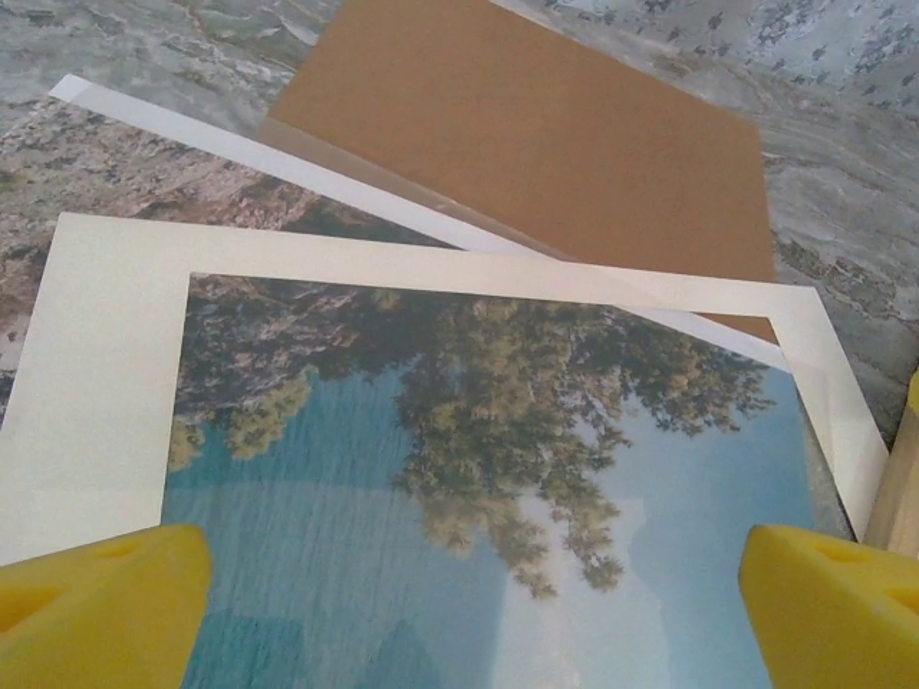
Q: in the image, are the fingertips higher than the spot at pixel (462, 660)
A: yes
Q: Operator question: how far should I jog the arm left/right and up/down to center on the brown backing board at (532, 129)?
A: right: 3.5 cm, up: 4.3 cm
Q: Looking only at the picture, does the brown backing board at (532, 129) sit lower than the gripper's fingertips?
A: no
